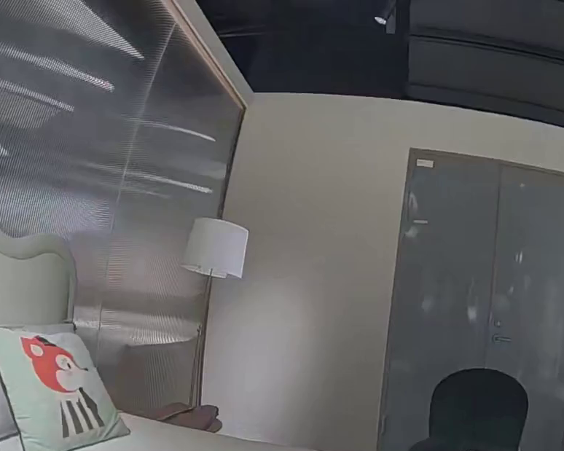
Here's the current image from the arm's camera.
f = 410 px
Looking through the camera, the spot at pixel (183, 439) is about 1.2 metres away.
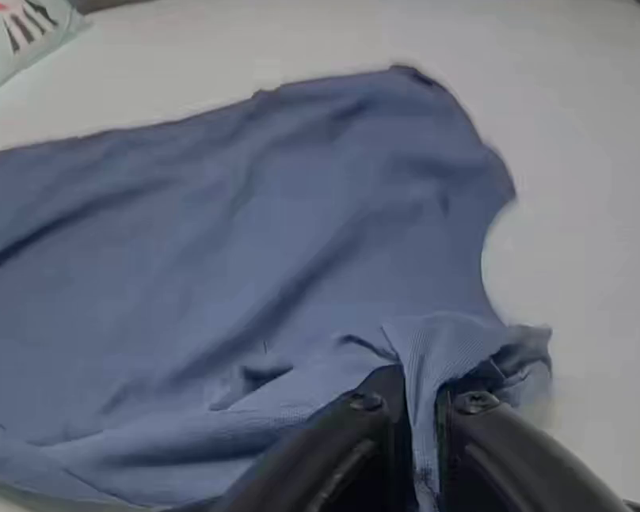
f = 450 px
Looking through the camera, the spot at pixel (321, 62) is about 0.6 metres away.
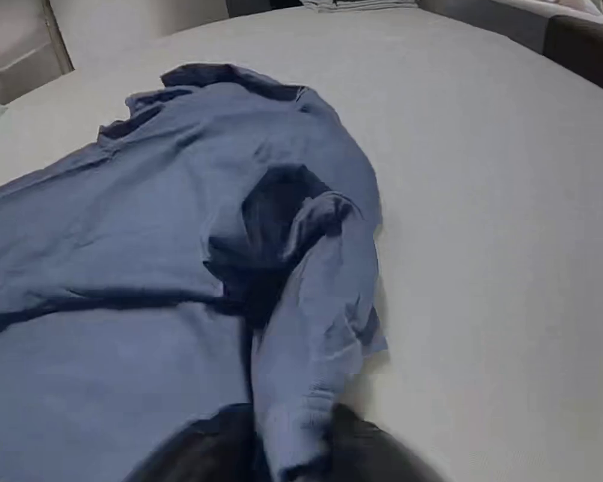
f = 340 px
Looking through the camera, the spot at pixel (488, 395) is about 0.1 metres away.
